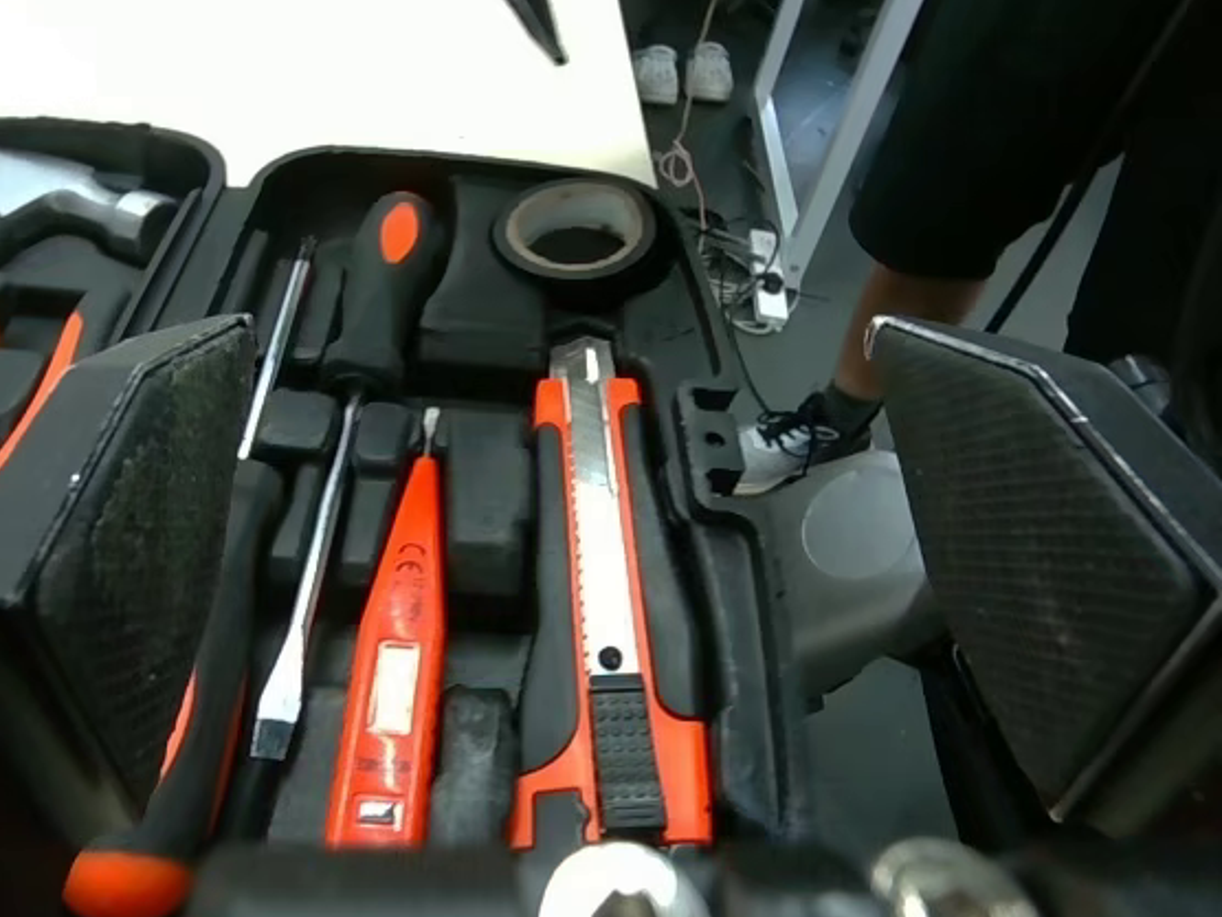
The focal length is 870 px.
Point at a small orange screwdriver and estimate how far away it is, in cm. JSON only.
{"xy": [379, 799], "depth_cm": 15.5}
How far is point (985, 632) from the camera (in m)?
0.077
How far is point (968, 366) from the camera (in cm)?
8.0
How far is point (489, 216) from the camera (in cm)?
27.2
